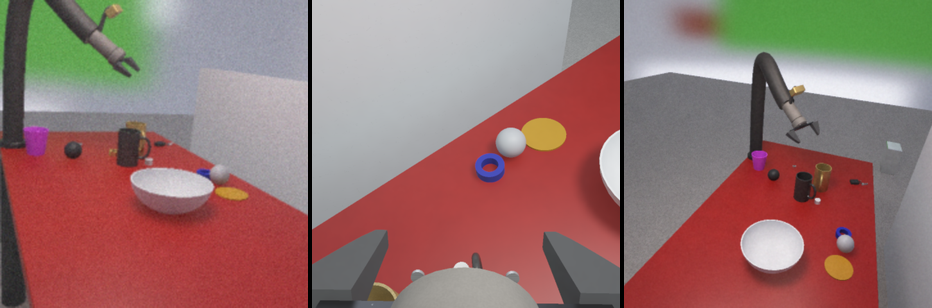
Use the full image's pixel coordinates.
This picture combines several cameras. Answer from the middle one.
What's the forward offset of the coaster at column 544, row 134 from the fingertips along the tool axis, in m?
About 0.413 m along the axis.
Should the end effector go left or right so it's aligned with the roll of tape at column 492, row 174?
right
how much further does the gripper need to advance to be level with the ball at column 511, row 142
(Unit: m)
About 0.349 m, forward only.
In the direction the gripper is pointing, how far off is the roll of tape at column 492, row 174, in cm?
Approximately 33.3 cm.
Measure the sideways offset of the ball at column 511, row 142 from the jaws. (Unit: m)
I'd say 0.082 m right.
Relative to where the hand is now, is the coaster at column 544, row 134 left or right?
I'd say right.
